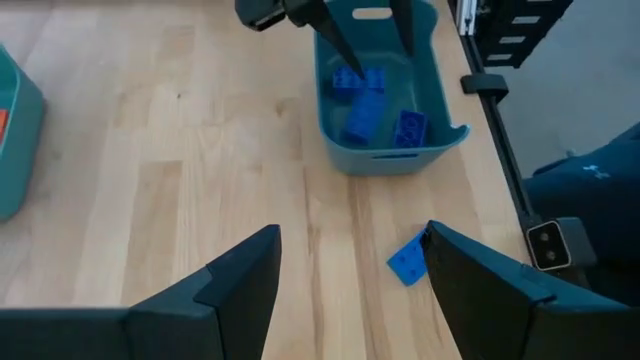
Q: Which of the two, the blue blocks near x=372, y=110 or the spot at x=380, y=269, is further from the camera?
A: blue blocks near x=372, y=110
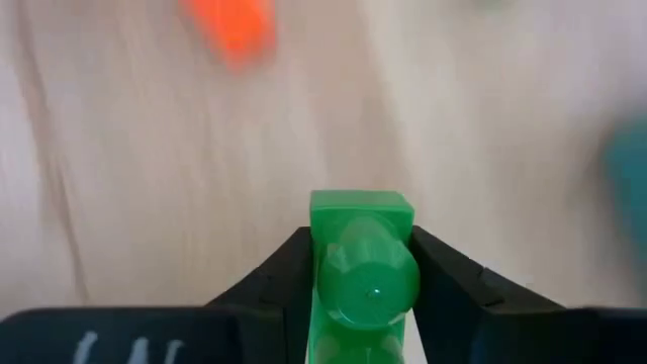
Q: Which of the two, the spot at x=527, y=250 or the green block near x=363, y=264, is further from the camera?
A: spot at x=527, y=250
